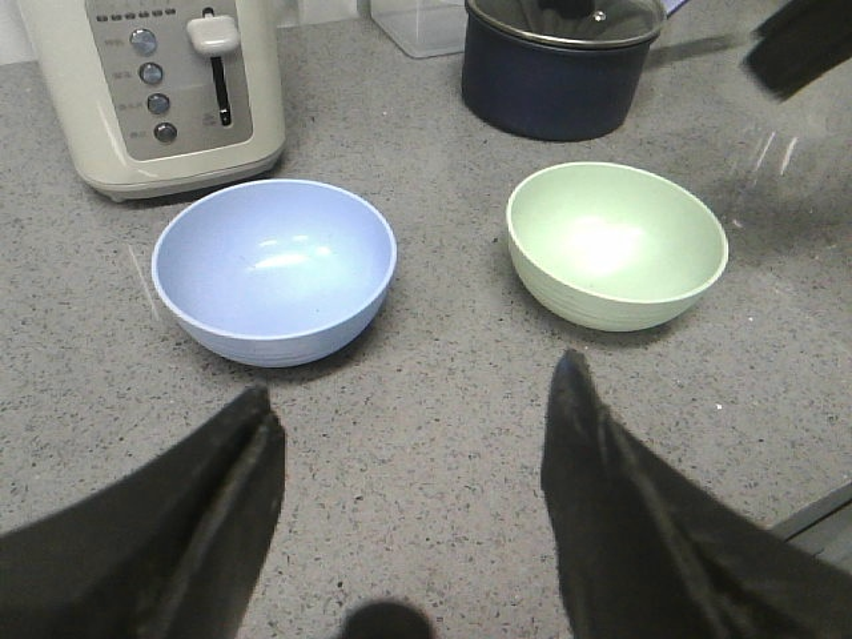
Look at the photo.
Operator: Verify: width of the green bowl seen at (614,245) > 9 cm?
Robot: Yes.
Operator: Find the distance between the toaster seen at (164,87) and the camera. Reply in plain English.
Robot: I'd say 41.2 cm.
